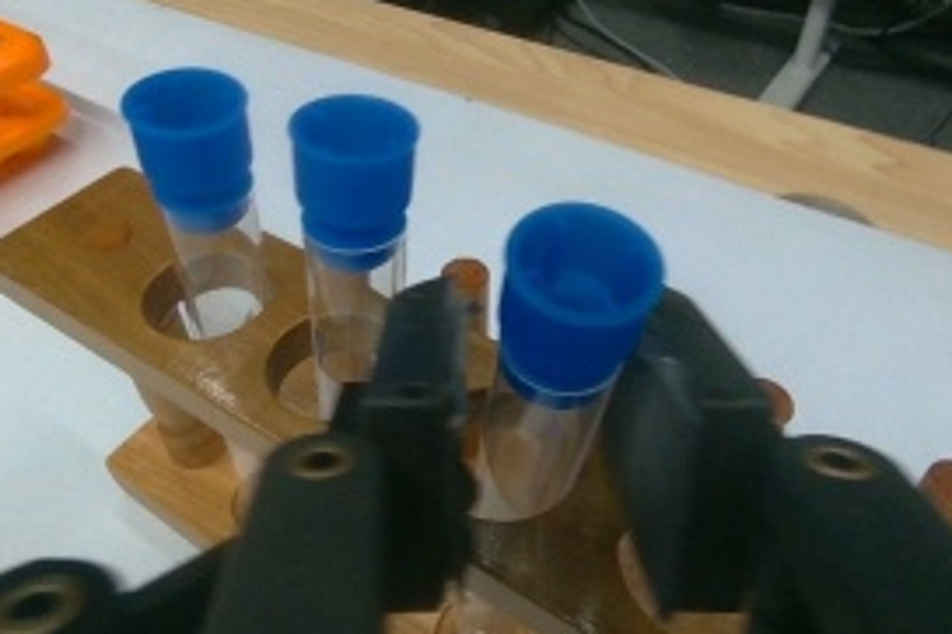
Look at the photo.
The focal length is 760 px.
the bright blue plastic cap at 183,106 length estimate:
2 cm
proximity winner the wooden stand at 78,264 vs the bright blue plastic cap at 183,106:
The bright blue plastic cap
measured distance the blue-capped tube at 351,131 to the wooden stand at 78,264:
7 cm
